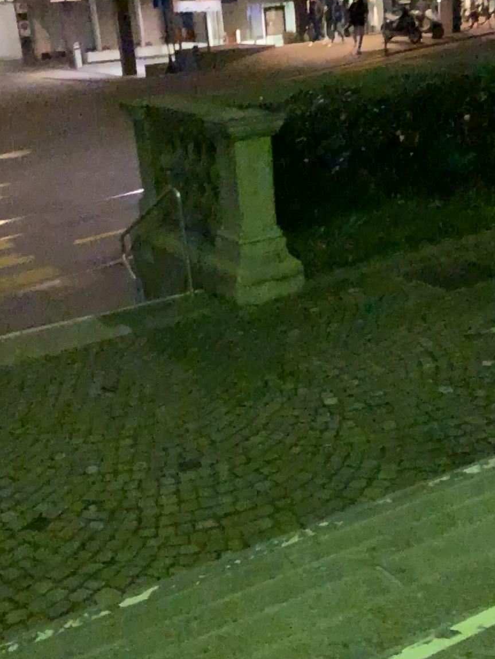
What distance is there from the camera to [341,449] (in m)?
4.80

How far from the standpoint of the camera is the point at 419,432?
483cm

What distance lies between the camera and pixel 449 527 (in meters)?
3.16

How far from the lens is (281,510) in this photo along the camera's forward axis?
4287 mm

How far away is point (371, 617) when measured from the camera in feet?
8.13

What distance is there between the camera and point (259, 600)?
3.00 meters

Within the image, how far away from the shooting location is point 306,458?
4.77 m

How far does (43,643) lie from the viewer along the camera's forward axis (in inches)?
127

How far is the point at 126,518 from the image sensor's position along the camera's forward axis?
4386 millimetres
